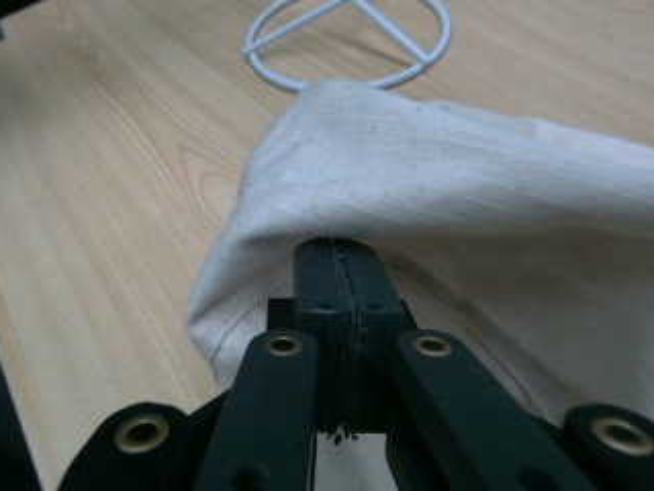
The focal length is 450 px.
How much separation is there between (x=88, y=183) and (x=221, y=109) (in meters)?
0.090

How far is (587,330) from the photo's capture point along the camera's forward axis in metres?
0.164

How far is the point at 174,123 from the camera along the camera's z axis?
26.7 centimetres

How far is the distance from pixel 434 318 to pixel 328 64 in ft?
0.615

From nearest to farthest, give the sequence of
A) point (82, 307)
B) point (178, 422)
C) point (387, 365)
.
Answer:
1. point (178, 422)
2. point (387, 365)
3. point (82, 307)

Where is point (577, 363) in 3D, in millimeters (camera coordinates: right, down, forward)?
(88, 42, 164)

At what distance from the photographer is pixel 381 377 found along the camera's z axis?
0.081 m

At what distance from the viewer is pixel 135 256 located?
21.2cm

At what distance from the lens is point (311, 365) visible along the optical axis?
0.067 m

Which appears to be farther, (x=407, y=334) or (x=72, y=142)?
(x=72, y=142)

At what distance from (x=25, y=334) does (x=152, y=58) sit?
0.214 metres

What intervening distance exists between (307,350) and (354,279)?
0.025 metres

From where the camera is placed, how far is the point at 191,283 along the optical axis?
200 millimetres

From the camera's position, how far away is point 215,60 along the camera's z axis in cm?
30.2

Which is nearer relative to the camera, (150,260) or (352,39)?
(150,260)

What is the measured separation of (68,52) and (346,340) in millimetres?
365

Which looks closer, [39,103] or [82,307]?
[82,307]

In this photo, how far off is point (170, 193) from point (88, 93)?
13.0 cm

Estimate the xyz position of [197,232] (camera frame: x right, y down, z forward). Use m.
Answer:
(-0.065, -0.007, 0.217)

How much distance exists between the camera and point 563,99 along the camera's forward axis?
0.813ft

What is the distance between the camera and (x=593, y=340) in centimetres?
16.3

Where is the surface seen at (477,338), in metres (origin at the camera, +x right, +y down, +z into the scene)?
(0.056, 0.035, 0.173)

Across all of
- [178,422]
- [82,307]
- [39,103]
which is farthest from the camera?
[39,103]
